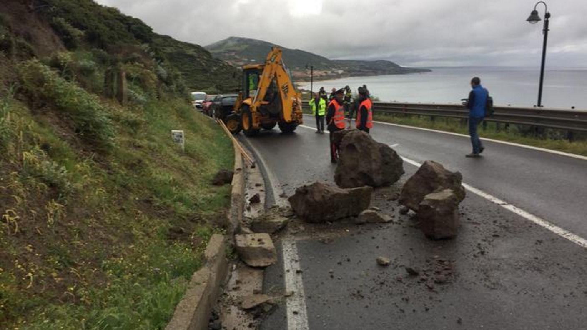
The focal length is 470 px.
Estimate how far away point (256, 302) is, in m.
4.410
